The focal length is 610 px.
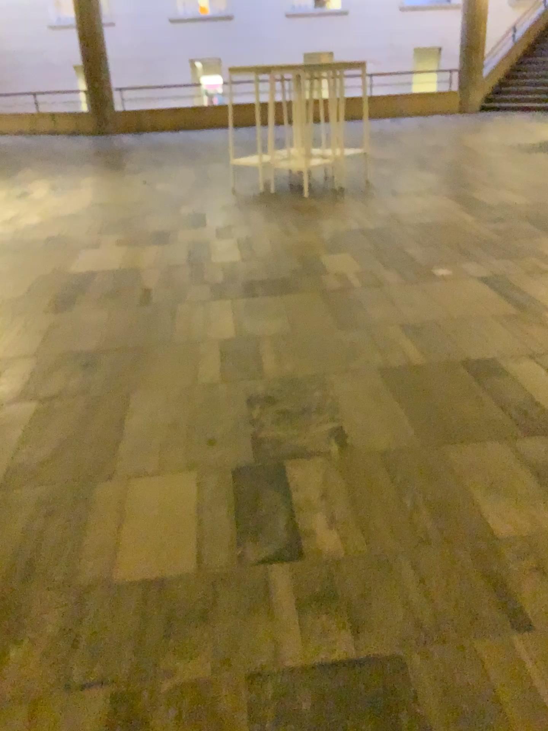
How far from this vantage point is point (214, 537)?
170 centimetres

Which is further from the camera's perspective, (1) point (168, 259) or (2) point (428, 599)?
(1) point (168, 259)

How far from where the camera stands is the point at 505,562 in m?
1.56

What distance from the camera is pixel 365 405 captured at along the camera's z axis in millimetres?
2311

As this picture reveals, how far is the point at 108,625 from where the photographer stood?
56.8 inches

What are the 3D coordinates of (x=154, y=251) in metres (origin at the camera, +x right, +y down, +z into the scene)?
(-0.86, -0.77, 4.44)

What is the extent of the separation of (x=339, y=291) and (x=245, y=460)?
1.68 m

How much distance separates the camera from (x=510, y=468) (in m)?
1.91

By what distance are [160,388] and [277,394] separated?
489 millimetres

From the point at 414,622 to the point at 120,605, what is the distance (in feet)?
2.30

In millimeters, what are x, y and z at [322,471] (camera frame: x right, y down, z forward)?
(159, 363, 1960)

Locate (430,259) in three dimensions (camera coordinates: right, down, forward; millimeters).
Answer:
(1017, -628, 3939)

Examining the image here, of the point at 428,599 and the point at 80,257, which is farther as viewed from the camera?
the point at 80,257

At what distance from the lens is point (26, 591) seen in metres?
1.55

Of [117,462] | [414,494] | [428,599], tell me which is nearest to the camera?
[428,599]

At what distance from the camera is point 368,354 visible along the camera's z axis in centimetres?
271

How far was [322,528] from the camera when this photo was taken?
171 cm

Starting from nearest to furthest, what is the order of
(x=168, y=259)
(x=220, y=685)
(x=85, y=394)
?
(x=220, y=685) → (x=85, y=394) → (x=168, y=259)

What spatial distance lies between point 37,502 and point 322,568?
91 cm

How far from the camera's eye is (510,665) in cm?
129

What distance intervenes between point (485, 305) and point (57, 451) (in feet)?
7.24

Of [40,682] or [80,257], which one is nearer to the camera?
[40,682]

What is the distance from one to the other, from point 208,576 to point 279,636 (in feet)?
0.86
